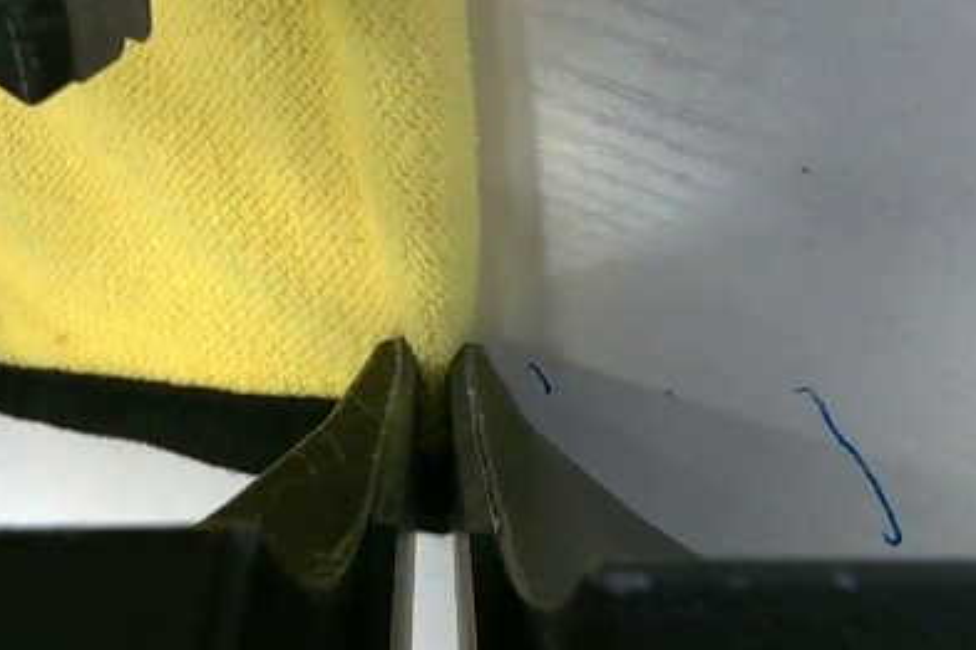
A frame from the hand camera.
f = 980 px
Question: Check: the blue fleck at <835, 432> lies to the left of the end effector? Answer yes or no.
Answer: No.

Question: Is the yellow towel at <244, 209> right of the gripper or left of it?
Answer: Left.

Question: what's the forward distance to the yellow towel at <244, 209> from the fingertips along the tool axis
In mm, please.
Answer: 22 mm.

